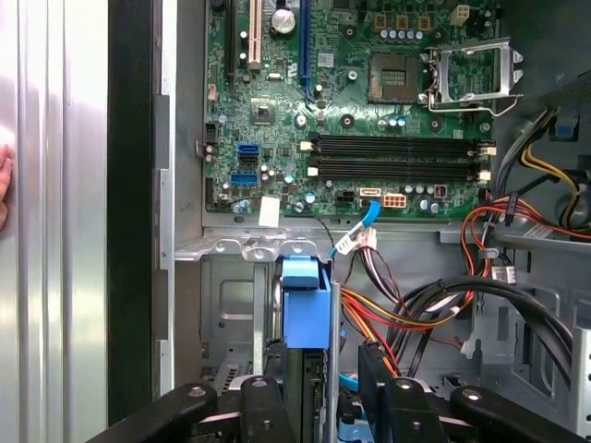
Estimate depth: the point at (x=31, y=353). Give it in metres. Approximately 0.330 m
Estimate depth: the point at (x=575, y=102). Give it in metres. Approximately 0.282 m
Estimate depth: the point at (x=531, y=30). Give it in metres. Approximately 0.276 m
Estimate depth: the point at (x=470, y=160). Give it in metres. Approximately 0.307 m
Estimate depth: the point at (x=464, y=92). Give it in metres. Approximately 0.306 m
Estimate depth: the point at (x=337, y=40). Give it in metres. Approximately 0.307 m
